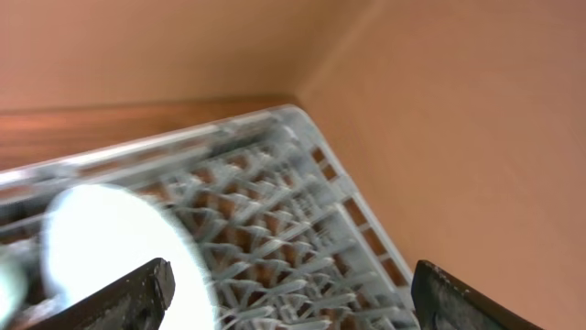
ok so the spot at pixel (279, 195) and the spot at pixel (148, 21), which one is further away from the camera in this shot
the spot at pixel (279, 195)

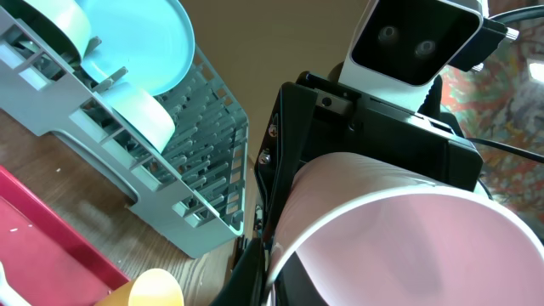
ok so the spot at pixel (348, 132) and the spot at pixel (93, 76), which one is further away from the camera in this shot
the spot at pixel (93, 76)

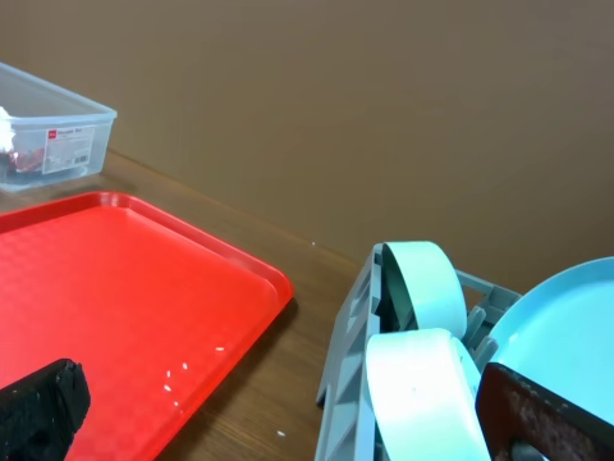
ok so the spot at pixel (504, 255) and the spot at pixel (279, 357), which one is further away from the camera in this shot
the spot at pixel (504, 255)

